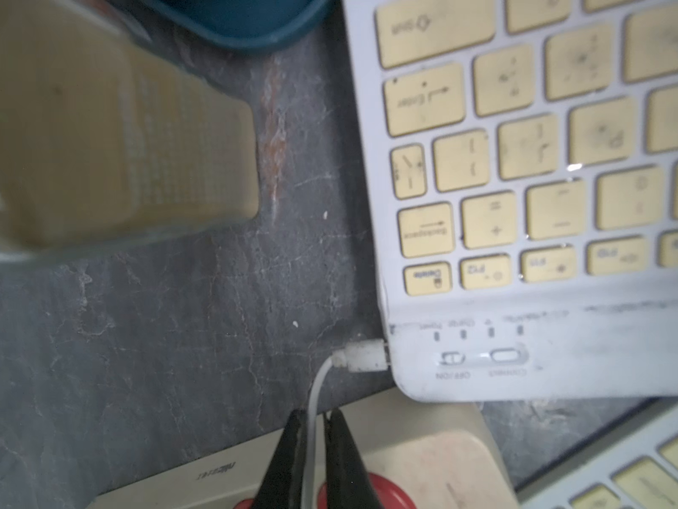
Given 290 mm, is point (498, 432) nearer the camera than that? Yes.
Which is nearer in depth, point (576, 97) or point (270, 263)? Point (576, 97).
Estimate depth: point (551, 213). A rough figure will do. Approx. 85 mm.
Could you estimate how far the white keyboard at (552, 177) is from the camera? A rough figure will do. Approx. 84 mm.
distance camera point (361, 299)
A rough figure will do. Approx. 117 mm.
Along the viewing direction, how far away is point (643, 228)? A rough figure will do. Approx. 85 mm.
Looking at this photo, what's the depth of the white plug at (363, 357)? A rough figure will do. Approx. 100 mm.
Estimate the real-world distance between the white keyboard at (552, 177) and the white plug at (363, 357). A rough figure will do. Approx. 76 mm.
